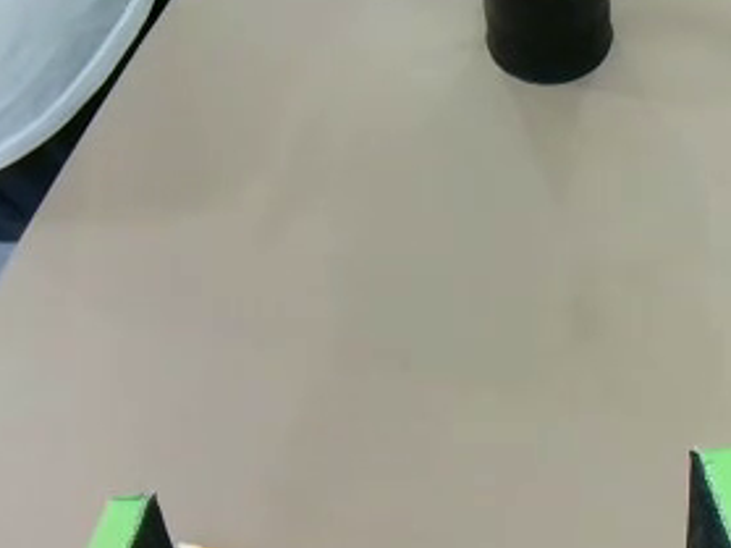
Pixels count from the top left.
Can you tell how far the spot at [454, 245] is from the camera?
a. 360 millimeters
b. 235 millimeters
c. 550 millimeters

c

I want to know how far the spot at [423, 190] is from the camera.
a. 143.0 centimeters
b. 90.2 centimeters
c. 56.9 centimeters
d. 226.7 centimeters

c

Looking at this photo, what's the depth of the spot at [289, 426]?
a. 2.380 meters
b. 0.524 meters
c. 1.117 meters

b

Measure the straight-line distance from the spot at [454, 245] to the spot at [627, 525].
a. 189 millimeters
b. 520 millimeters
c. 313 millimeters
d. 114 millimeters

a

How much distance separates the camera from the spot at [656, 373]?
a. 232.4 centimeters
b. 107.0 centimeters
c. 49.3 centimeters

c

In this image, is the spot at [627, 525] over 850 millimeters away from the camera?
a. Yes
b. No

b

